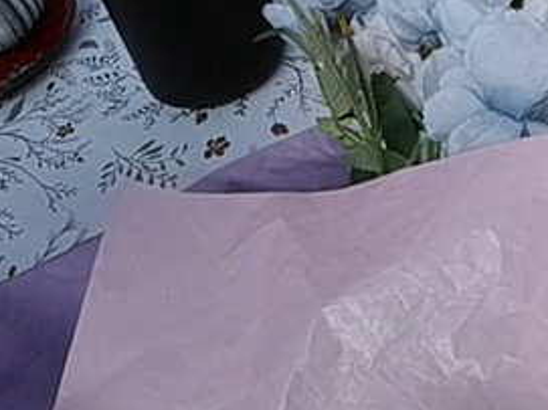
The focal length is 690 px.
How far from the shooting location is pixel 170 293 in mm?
261

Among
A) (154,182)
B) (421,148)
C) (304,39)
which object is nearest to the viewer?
(421,148)

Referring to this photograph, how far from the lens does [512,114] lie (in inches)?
8.76

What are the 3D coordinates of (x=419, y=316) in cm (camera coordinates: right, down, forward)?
(4.6, 3.5, 21.1)

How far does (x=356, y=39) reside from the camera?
0.978 feet

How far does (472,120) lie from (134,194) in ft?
0.461

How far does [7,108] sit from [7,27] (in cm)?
6.4

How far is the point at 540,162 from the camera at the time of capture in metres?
0.210

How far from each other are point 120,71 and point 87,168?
0.095m

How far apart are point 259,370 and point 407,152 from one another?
0.112 metres

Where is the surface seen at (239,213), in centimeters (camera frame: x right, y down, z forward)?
(-1.4, 0.3, 27.3)

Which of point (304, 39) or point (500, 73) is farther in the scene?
point (304, 39)

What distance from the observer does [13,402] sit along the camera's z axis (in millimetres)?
330

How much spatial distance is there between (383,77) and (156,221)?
4.50 inches

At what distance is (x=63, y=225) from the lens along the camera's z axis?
16.12 inches

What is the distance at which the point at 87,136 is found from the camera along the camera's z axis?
17.96 inches

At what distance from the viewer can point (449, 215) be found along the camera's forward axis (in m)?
0.218

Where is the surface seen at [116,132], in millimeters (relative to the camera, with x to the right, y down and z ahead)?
(-104, -49, 448)

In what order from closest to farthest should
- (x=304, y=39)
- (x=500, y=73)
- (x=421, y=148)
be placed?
(x=500, y=73)
(x=421, y=148)
(x=304, y=39)

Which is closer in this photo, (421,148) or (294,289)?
(294,289)

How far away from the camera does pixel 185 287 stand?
26.1 centimetres
